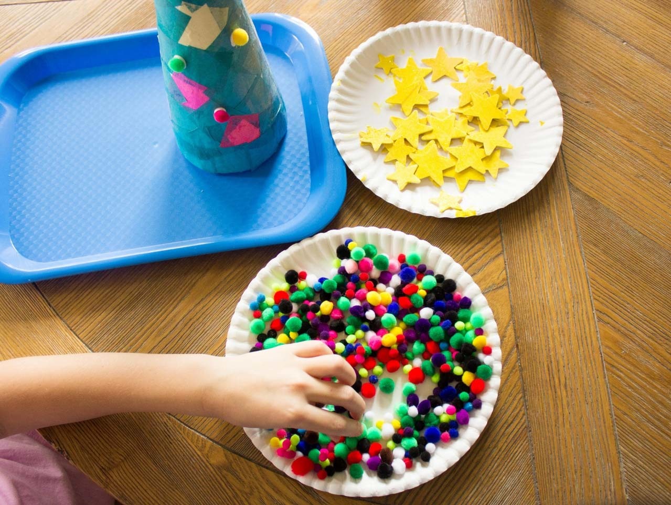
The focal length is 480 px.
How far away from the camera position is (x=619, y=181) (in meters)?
0.58

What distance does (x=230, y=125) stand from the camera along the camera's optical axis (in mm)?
527

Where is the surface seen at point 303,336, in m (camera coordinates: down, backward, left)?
(0.09, -0.50, 0.03)

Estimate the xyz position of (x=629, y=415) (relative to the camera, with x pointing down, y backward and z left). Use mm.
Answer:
(159, -473, -288)

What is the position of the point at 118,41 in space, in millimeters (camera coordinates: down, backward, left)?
(-293, -672, 302)

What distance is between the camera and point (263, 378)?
0.42 meters

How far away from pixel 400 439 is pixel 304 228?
0.24 meters

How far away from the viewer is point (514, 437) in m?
0.47

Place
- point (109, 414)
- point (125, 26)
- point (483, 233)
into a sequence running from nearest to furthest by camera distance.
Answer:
point (109, 414) → point (483, 233) → point (125, 26)

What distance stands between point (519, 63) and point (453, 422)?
18.3 inches

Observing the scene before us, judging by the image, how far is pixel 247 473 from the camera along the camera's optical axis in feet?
1.49

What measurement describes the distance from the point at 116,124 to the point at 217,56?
0.26m

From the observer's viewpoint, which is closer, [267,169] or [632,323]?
[632,323]

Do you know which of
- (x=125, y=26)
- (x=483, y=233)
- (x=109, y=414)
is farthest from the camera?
(x=125, y=26)

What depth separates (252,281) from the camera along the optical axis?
1.71ft

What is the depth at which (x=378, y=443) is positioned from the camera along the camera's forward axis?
467mm

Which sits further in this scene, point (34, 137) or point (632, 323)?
point (34, 137)

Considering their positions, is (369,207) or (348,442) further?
(369,207)

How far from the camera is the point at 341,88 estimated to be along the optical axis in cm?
63

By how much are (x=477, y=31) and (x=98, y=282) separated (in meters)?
0.58

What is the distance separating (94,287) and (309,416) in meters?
0.31

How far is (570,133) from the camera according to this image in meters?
0.61

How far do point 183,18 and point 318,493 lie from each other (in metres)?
0.44
